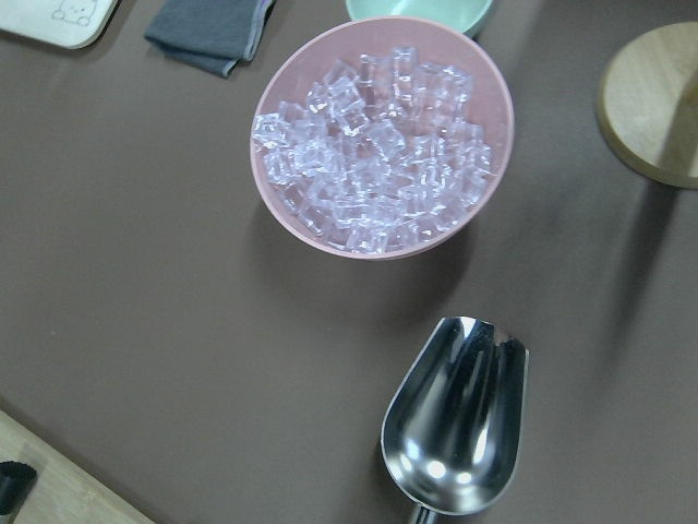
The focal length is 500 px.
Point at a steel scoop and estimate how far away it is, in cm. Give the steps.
Position in the image: (452, 423)
Opposite edges: (386, 414), (520, 428)
Size in the image = √((520 − 386)² + (428 − 414)²) = 135 px
Physical size ≈ 10.1 cm
Distance from the camera = focal length × physical size / size in the image = 500 × 10.1 / 135 = 37.4 cm
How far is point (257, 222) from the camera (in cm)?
49.1
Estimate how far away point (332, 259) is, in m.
0.465
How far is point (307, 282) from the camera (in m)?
0.465
